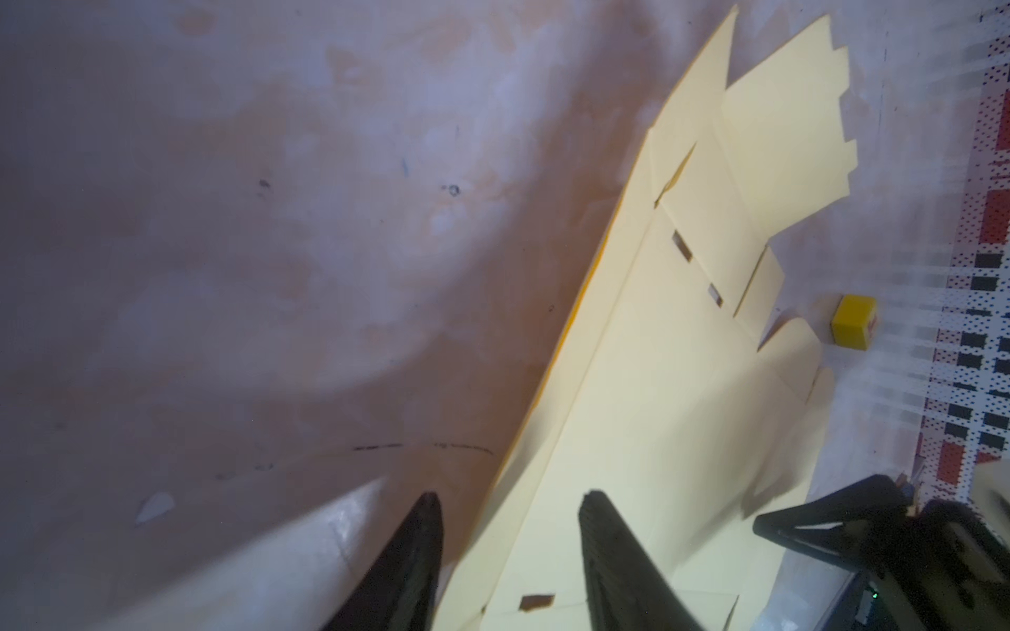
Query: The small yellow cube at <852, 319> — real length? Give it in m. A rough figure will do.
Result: approximately 0.04 m
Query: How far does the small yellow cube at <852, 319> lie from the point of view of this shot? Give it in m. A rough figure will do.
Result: approximately 0.27 m
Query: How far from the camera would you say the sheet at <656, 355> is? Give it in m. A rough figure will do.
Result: approximately 0.14 m
